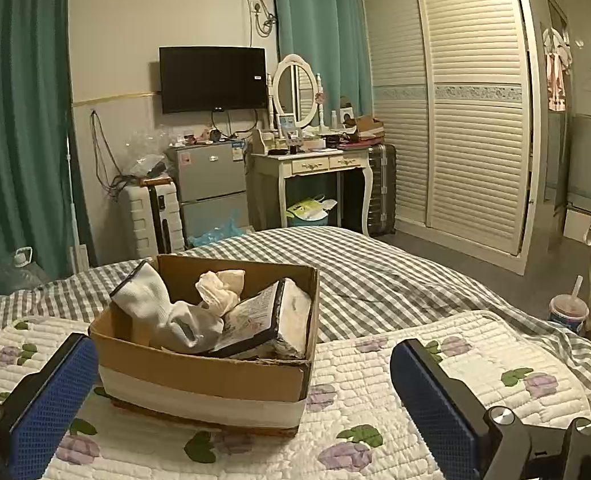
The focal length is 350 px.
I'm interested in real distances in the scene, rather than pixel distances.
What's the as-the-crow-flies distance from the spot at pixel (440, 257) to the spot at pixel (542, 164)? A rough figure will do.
94 cm
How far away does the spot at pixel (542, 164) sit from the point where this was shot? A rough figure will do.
174 cm
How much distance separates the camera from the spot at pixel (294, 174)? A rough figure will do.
212 cm
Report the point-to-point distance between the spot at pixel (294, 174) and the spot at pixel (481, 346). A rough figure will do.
181 cm
